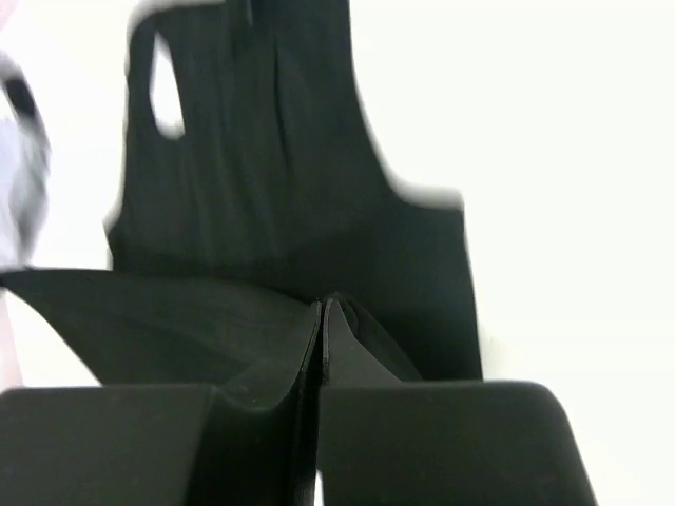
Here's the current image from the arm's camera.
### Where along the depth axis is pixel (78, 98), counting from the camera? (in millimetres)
479 mm

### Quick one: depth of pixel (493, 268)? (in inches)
9.3 in

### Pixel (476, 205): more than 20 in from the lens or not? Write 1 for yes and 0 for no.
0

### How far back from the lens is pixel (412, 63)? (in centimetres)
25.1 cm

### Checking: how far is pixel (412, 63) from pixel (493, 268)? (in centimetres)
13.2 cm

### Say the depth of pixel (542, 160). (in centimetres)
21.7 cm

